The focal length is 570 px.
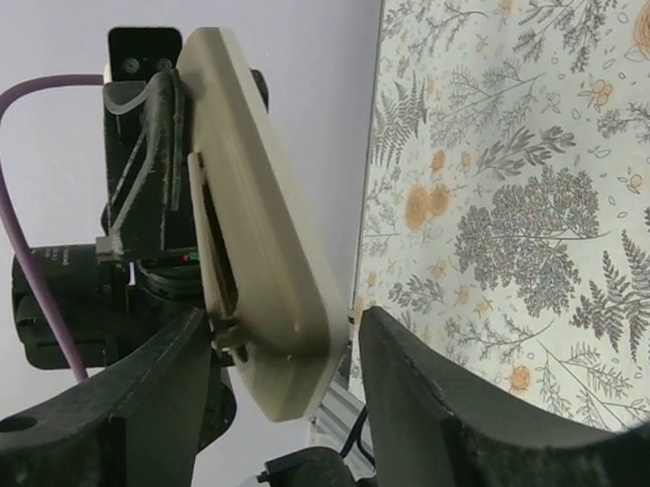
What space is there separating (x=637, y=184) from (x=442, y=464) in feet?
1.07

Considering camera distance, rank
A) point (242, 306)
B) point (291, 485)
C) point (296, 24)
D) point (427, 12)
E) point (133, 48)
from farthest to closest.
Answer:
point (296, 24) > point (427, 12) > point (291, 485) > point (133, 48) > point (242, 306)

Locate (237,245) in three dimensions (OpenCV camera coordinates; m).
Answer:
(-0.023, 0.001, 0.146)

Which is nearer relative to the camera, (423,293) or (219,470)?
(423,293)

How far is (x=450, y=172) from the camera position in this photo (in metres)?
0.53

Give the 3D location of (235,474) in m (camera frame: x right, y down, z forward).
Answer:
(-0.124, 0.318, 0.762)

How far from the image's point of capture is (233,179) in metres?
0.15

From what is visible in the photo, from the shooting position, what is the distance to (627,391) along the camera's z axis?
1.109 feet

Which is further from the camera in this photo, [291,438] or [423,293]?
[291,438]

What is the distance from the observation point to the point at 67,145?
2.153 ft

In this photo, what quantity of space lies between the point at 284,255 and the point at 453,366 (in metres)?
0.05

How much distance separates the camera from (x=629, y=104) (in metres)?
0.35

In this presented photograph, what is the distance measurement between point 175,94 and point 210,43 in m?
0.02

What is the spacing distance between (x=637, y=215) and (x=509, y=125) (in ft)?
0.47

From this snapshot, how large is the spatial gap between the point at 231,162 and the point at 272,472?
366mm

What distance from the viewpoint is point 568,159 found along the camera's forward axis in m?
0.40

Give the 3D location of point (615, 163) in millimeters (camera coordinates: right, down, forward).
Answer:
(179, -49, 359)

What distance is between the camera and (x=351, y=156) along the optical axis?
0.79 metres

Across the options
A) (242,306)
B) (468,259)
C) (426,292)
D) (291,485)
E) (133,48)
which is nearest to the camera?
(242,306)

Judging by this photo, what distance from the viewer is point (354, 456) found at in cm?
60.0

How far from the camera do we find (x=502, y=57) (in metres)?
0.47

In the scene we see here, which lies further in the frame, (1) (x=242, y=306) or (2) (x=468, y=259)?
(2) (x=468, y=259)

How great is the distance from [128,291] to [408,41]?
1.463 feet
